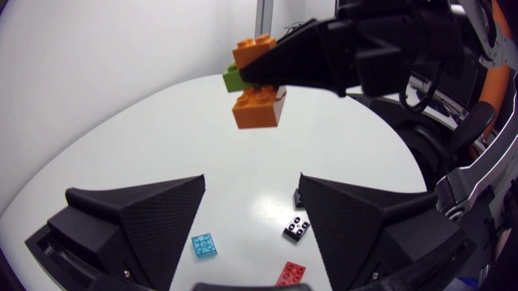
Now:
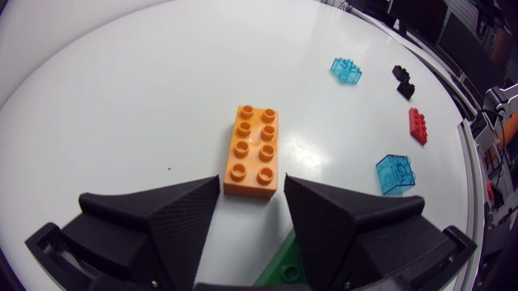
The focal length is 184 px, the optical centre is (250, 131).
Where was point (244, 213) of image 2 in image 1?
out of view
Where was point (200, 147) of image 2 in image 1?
out of view
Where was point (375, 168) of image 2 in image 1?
out of view
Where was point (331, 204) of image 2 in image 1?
on the gripper
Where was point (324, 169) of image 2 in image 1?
out of view
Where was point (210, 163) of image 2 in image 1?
out of view
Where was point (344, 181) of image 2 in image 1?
out of view
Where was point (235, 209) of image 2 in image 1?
out of view
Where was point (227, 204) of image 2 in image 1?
out of view
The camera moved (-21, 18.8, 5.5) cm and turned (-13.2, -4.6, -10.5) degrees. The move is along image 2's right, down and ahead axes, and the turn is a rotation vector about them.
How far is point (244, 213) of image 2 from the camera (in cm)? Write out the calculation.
Same point in image 1: out of view, so can't triangulate
Depth by eye ≈ 10.8 cm
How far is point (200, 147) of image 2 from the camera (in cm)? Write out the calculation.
Same point in image 1: out of view, so can't triangulate
Depth by eye ≈ 13.3 cm
